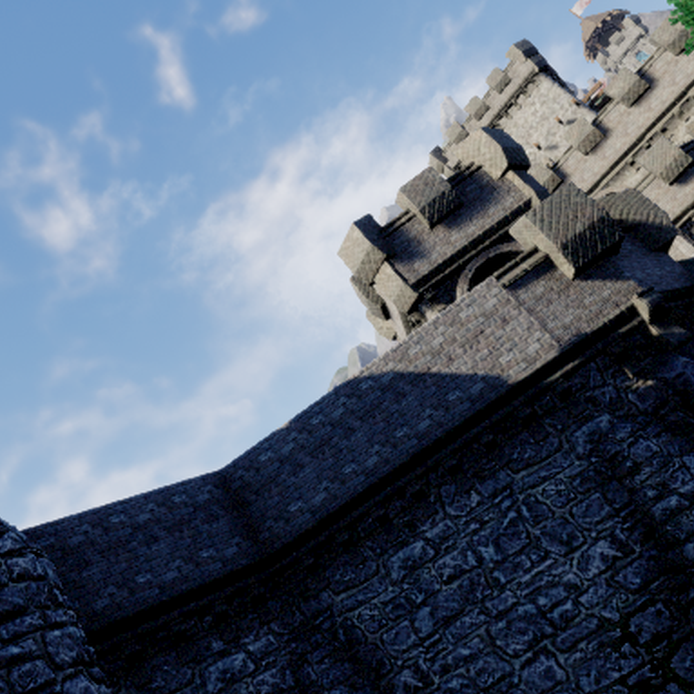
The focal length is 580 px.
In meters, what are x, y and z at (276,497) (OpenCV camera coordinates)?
(-1.73, 3.69, 13.66)

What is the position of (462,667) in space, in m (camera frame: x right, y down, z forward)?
(2.43, 6.77, 11.77)

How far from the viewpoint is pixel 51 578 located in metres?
8.81

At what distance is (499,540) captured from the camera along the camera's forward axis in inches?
498

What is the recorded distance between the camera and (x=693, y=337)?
551 inches

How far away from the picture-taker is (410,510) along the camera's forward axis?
43.7 ft

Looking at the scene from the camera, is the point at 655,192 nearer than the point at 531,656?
No

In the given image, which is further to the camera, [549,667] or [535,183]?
[535,183]

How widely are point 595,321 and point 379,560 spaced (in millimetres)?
7296

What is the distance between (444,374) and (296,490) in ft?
14.7

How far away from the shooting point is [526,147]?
51.9 m

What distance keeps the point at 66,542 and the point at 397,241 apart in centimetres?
1427

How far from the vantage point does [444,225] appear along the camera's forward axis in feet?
67.4

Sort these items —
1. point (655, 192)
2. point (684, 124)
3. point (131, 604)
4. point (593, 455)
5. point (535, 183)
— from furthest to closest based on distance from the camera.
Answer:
point (684, 124) > point (655, 192) > point (535, 183) > point (593, 455) > point (131, 604)

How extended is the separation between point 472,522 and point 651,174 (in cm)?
2448

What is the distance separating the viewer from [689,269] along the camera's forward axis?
635 inches

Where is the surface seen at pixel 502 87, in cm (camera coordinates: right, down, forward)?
(1284, -2139, 5276)

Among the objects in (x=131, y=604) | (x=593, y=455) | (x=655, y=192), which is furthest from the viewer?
(x=655, y=192)

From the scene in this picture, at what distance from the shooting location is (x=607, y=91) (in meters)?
35.6

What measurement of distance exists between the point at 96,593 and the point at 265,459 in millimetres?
4911

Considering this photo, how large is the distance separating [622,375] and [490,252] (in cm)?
758

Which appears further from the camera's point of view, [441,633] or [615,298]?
[615,298]

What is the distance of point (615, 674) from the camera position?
1120cm
